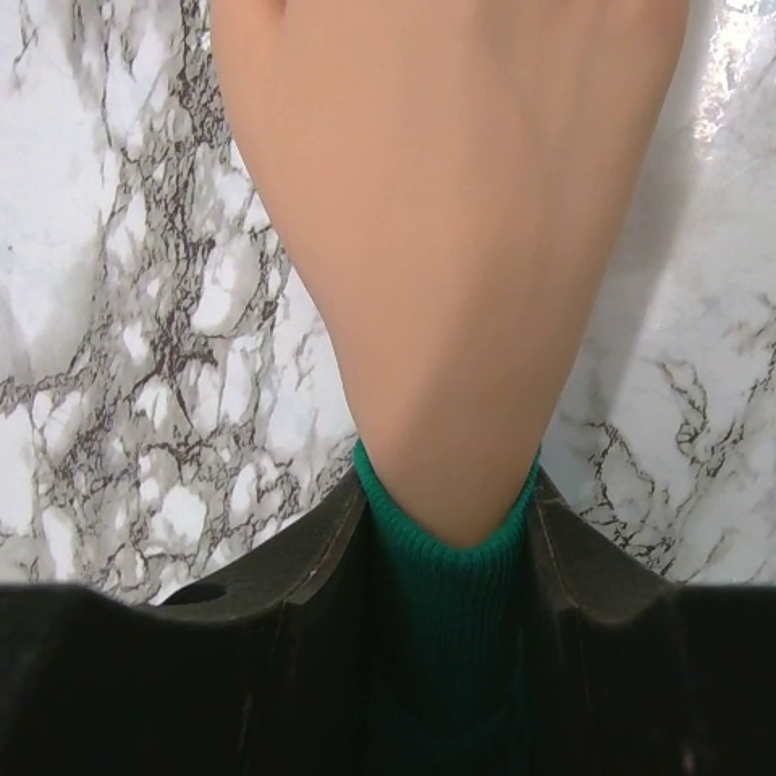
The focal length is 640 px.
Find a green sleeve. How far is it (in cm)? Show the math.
Location: (448, 704)
Opposite edges: (374, 608), (519, 610)
Span in the image = sqrt((519 - 374)^2 + (610 - 608)^2) = 145 px
Physical span ≈ 2.7 cm
Depth = focal length * physical span / span in the image = 640 * 2.7 / 145 = 11.9 cm
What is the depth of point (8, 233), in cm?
25.6
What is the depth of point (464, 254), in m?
0.107
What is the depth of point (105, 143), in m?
0.234
